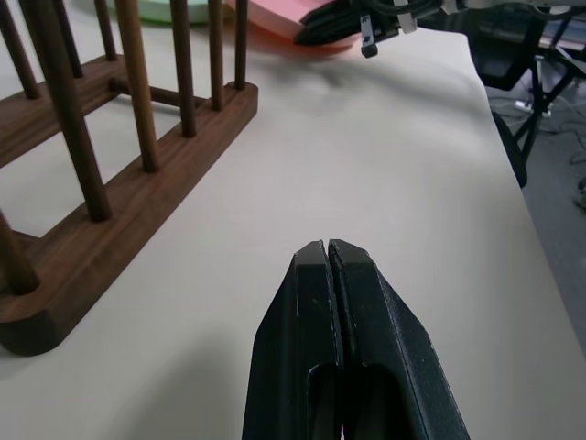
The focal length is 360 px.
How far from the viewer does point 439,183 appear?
0.235m

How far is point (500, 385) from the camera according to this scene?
5.28 inches

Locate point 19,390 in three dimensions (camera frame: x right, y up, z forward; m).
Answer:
(-0.086, -0.054, 0.114)

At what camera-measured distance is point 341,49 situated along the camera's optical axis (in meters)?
0.416

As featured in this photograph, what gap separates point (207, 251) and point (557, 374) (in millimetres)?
152

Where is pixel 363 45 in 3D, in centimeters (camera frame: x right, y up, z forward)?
(6.2, 15.5, 32.0)

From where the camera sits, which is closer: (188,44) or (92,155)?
(92,155)

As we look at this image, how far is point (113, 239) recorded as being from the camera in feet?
0.471

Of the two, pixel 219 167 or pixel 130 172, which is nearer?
pixel 130 172

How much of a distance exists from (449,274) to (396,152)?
112 mm

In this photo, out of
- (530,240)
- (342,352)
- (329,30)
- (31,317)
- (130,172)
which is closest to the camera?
(342,352)

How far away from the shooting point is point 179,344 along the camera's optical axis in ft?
0.429

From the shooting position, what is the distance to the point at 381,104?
31.8 cm

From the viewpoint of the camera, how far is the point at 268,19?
1.211 ft

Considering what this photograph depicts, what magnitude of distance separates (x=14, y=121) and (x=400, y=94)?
0.982 ft

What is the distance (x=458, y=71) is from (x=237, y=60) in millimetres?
292

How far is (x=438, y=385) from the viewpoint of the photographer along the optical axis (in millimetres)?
58

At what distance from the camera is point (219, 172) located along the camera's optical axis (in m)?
0.213

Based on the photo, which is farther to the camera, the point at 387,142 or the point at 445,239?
the point at 387,142

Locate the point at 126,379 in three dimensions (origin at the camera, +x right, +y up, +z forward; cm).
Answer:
(-5.5, -5.3, 11.9)

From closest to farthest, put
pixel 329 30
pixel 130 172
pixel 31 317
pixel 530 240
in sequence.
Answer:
pixel 31 317 → pixel 130 172 → pixel 530 240 → pixel 329 30

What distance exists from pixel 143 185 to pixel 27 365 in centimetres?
8.2

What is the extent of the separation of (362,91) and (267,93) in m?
0.091
